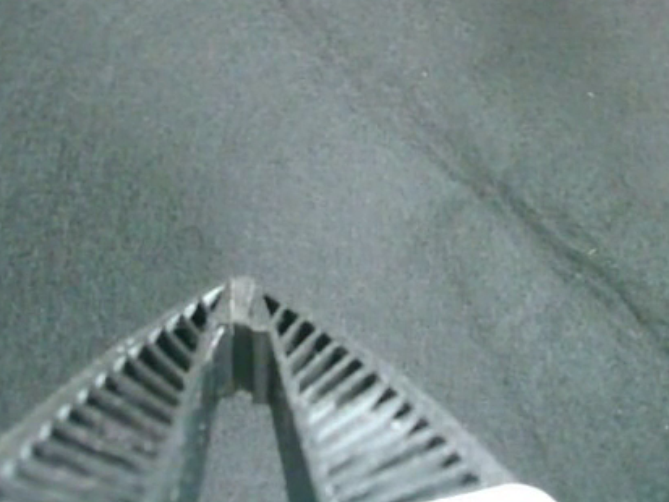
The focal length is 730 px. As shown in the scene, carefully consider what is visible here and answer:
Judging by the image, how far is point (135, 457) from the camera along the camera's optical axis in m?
0.090

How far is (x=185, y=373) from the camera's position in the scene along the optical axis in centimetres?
10.5

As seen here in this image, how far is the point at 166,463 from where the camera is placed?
0.090m

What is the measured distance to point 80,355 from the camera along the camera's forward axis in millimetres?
212

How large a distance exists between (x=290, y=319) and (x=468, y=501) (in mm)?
44

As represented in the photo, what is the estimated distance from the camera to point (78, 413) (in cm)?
9.4

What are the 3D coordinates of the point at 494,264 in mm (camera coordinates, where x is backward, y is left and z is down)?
(-252, -55, 5)

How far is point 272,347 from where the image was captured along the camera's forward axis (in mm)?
110

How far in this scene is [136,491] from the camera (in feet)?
0.283

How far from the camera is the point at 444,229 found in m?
0.252

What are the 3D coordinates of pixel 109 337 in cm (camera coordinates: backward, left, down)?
(-21.5, 6.5, 2.5)

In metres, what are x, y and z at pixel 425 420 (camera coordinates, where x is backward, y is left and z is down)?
(-0.096, -0.012, 0.022)

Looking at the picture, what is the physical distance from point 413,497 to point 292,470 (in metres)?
0.020

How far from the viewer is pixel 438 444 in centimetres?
9.4
